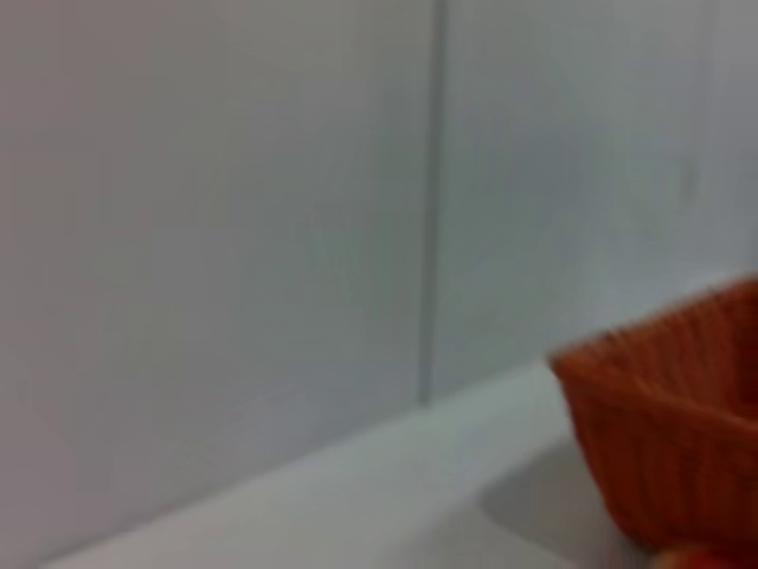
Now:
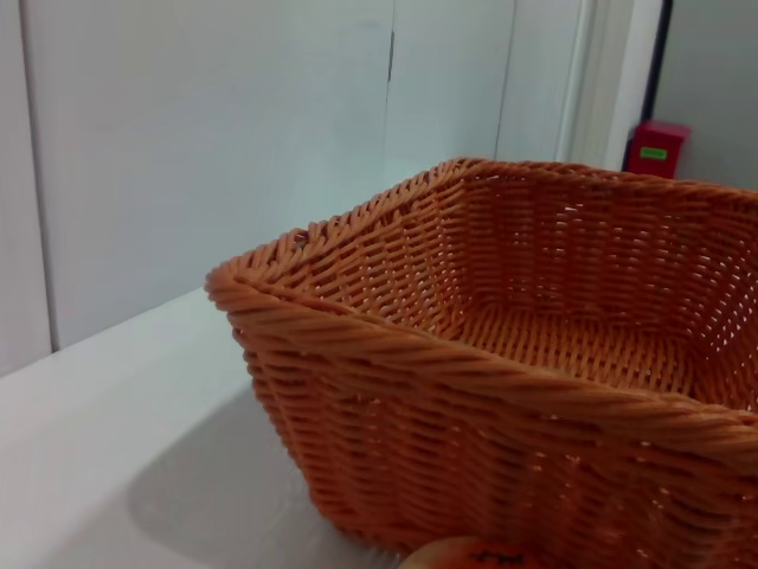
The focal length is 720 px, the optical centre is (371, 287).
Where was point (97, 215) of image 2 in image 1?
[456, 314]
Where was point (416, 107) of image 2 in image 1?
[706, 219]
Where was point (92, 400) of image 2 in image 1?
[453, 439]
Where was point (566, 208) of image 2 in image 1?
out of view
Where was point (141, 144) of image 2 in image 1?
[486, 266]
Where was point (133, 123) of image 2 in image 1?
[482, 253]
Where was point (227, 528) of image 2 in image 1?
[549, 529]
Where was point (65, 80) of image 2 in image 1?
[446, 230]
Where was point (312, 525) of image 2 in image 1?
[607, 537]
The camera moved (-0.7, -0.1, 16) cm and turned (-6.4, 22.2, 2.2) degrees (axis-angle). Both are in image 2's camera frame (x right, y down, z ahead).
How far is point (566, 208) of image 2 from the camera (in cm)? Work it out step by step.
Same point in image 1: out of view, so can't triangulate
Depth ≈ 43.1 cm
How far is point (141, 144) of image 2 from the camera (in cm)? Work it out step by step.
Same point in image 1: (486, 266)
Lens distortion: small
Without the rotation = (486, 266) rotated by (6.4, -22.2, -2.2) degrees = (200, 184)
Shift in x = 200 - 141 = 59 px
Pixels from centre = 200 - 371 = -171 px
Depth = (focal length × move right - pixels from centre × move ahead) / shift = (720 × (-0.7) - (-171) × 16) / 59 = (-504 - (-2736)) / 59 = 2232 / 59 = 37.8 cm
